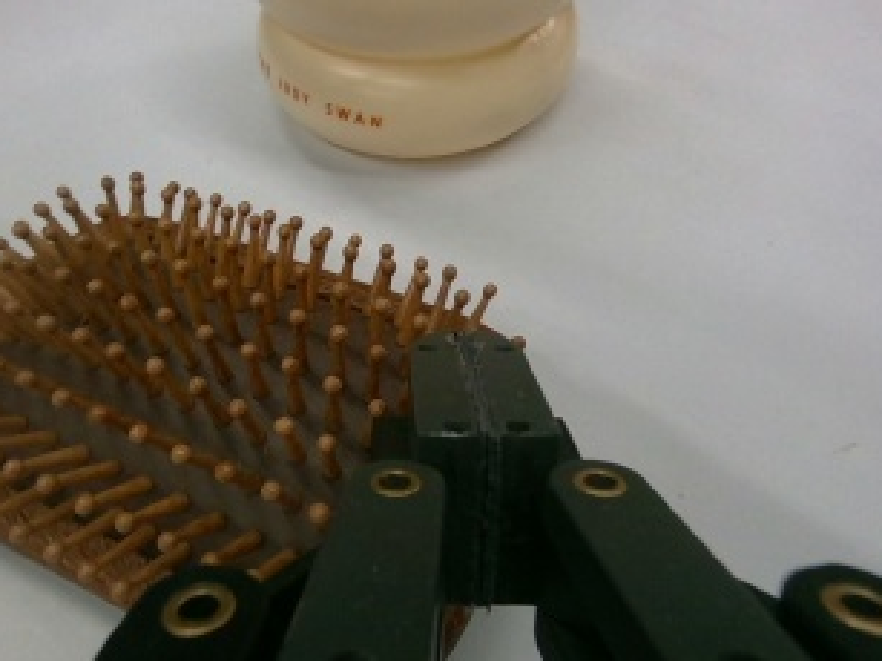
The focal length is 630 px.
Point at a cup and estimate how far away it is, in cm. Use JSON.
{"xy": [418, 87], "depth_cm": 17.3}
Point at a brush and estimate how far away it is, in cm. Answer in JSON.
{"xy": [156, 418], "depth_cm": 11.7}
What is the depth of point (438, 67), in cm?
17.1
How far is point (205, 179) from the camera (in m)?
0.20
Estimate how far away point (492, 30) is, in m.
0.16
